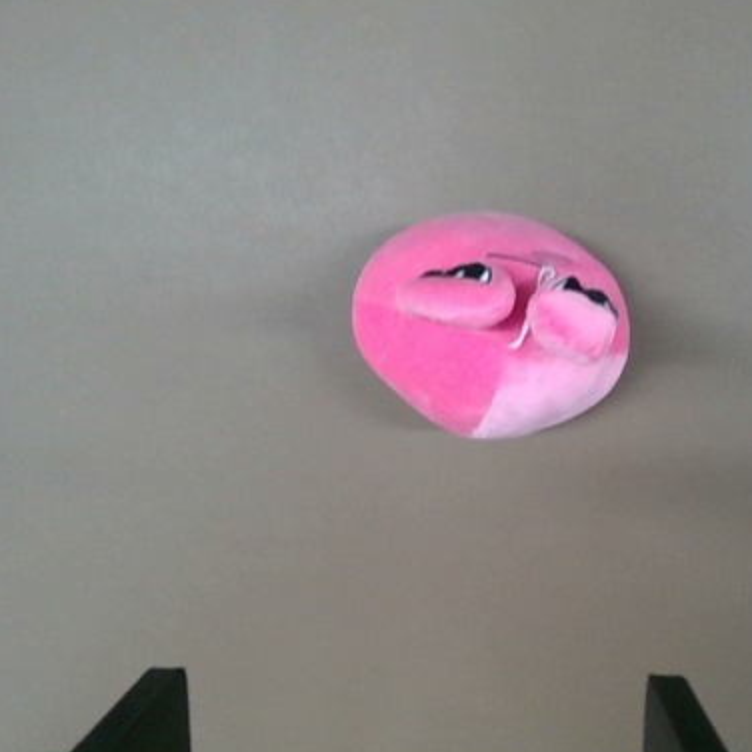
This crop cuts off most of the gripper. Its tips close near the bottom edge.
Q: How far must the end effector move forward until its tips are level with the pink toy, in inches? Tell me briefly.
A: Around 10.1 inches to go.
Q: Would the jaws have to travel up or down in the wrist-cam image to be aimed directly at the pink toy? Tell me briefly.
A: Needs to go up.
Q: Exercise: find the lateral displacement from the fingertips to the pink toy. Give it in inches. Tell me briefly.
A: Roughly 1.0 inches to the right.
